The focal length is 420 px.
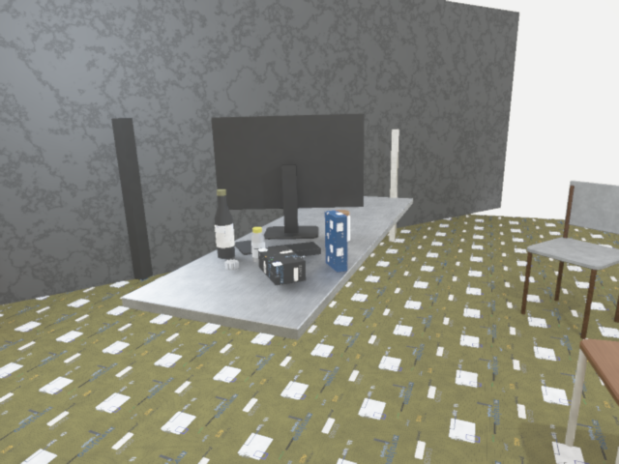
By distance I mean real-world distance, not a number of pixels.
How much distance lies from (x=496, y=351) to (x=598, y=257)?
82.6 centimetres

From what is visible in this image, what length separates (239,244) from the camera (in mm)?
1557

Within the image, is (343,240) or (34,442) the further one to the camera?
(34,442)

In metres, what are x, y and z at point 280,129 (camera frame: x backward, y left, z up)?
(-1.601, 0.113, 0.394)

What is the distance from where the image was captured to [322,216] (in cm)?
200.3

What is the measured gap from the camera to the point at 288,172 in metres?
1.618

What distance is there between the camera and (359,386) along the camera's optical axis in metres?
2.076

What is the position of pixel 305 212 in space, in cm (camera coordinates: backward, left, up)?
(-209.5, 2.2, 9.9)

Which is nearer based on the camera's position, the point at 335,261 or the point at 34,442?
the point at 335,261

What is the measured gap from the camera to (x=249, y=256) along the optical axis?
56.60 inches

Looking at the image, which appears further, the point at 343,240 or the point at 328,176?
the point at 328,176

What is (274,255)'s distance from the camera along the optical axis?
1247mm

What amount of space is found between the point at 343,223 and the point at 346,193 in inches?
17.59

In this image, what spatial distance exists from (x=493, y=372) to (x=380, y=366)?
0.574 m

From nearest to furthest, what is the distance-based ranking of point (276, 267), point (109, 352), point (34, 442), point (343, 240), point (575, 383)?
point (276, 267), point (343, 240), point (575, 383), point (34, 442), point (109, 352)

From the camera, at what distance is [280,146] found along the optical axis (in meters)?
1.619

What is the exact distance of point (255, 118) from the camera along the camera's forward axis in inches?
62.71

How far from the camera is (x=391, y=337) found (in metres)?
2.520

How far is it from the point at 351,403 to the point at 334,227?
3.545 feet

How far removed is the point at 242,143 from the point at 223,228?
1.318 ft

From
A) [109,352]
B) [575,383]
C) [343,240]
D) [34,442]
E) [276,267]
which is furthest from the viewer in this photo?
[109,352]

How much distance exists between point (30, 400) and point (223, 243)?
1.463 metres

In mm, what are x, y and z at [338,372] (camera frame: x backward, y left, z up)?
(-2191, -149, -736)
